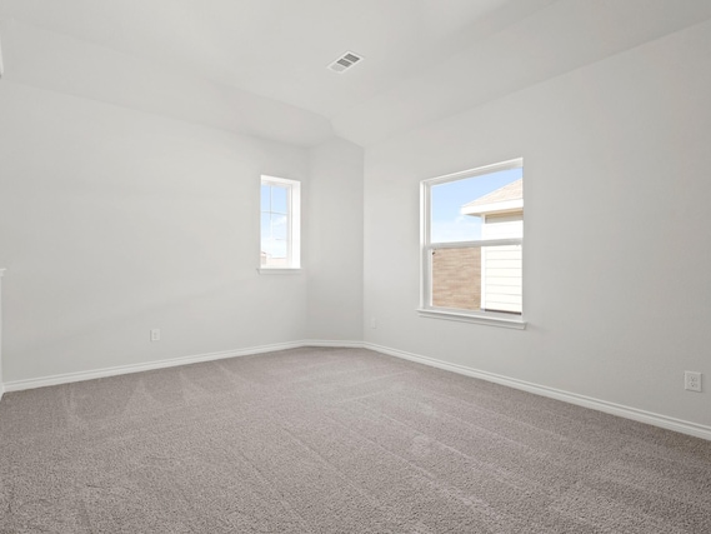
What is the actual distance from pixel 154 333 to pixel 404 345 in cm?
268

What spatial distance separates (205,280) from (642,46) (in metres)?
4.26

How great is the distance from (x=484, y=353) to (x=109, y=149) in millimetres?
4028

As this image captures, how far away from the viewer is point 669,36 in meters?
2.53

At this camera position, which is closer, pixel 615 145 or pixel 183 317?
pixel 615 145

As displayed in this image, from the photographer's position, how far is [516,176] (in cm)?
345

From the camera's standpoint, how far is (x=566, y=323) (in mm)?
3024

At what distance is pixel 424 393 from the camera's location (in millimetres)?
3168

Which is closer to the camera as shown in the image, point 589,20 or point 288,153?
point 589,20

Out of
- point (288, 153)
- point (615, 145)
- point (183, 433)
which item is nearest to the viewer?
point (183, 433)

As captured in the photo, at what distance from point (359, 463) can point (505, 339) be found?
1952 mm

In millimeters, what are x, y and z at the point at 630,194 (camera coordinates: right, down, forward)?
(1911, -505, 2704)

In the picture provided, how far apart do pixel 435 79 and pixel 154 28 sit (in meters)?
2.39

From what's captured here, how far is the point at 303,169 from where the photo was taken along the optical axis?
199 inches

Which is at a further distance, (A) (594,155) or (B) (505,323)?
(B) (505,323)

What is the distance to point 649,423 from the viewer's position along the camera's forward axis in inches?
102

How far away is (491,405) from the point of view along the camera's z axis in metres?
2.90

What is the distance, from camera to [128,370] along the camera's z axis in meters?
3.63

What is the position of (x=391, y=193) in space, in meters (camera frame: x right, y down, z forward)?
(0.42, -0.87, 4.50)

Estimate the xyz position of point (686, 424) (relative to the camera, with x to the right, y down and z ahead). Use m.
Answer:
(2.08, 0.99, 2.46)

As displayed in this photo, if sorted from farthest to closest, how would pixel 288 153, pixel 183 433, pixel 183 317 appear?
pixel 288 153 → pixel 183 317 → pixel 183 433

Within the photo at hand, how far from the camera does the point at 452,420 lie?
2607 mm

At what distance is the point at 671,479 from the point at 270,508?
6.35 ft
